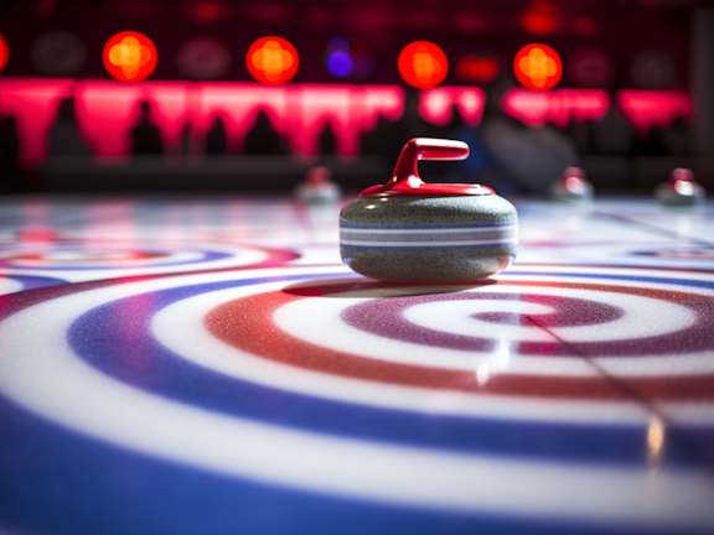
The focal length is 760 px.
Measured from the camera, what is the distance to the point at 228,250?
1.55m

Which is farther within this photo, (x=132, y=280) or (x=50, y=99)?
(x=50, y=99)

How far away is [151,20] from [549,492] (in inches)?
322

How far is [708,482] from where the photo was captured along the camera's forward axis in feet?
1.18

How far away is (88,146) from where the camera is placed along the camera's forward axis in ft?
24.6

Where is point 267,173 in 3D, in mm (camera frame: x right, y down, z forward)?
(-802, -835, 6805)

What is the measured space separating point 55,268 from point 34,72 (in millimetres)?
7231

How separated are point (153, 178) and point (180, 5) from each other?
1.82 metres

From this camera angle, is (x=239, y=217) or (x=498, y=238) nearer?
(x=498, y=238)

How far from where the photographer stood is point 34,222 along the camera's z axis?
260 cm

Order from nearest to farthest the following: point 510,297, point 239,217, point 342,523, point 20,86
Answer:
1. point 342,523
2. point 510,297
3. point 239,217
4. point 20,86

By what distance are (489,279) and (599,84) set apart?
7960 millimetres

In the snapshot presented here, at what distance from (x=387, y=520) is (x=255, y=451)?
10 centimetres

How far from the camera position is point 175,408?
1.57 ft

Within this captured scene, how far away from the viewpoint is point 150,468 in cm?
39

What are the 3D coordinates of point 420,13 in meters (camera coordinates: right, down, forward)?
(0.63, -2.51, 7.52)

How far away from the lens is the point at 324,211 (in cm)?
332

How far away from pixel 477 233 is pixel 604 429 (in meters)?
0.54

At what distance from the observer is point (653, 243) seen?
5.32 ft

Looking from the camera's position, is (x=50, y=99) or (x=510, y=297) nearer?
(x=510, y=297)

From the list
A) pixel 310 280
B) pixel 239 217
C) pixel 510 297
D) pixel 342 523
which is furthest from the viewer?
pixel 239 217

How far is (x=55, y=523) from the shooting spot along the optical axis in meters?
0.33

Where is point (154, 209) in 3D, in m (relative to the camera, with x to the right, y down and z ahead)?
(-0.95, -0.27, 3.56)
